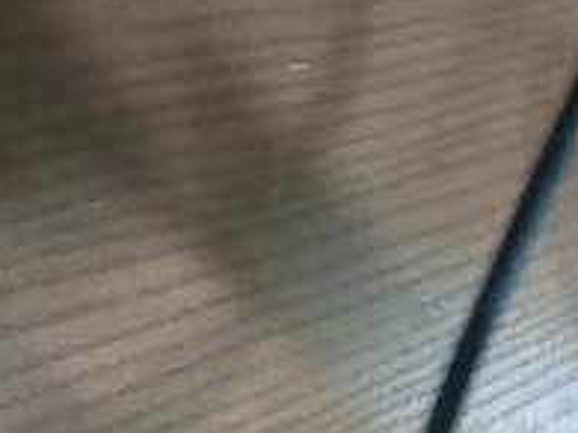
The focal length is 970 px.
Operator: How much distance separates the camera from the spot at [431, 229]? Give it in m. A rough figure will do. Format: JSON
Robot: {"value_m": 0.20}
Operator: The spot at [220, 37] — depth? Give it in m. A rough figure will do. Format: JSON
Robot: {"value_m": 0.15}
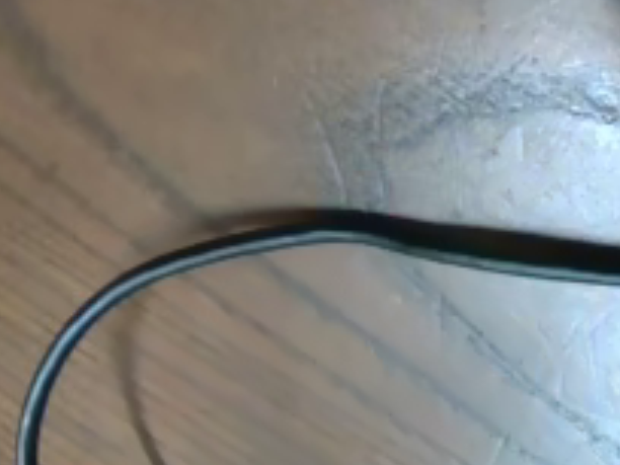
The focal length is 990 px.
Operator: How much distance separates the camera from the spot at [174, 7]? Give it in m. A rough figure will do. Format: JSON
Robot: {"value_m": 0.19}
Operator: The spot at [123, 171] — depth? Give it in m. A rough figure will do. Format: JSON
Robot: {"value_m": 0.22}
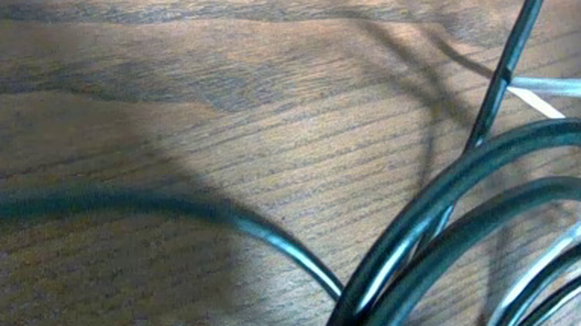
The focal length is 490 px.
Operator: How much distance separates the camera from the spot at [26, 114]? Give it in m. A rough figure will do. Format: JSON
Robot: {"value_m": 0.11}
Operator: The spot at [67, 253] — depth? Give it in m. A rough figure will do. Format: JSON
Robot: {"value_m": 0.11}
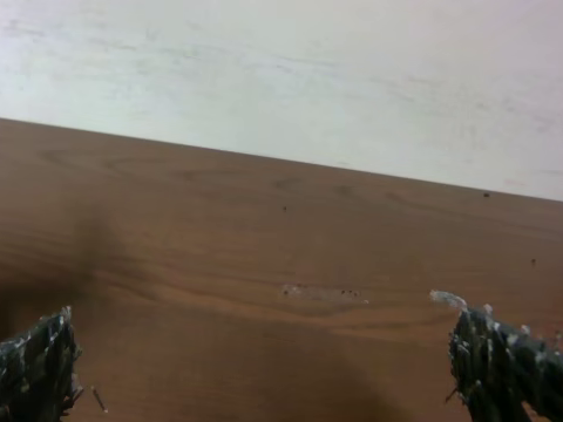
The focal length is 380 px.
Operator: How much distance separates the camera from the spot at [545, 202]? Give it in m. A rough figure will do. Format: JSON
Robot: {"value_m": 0.65}
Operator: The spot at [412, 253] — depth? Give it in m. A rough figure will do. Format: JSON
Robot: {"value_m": 0.45}
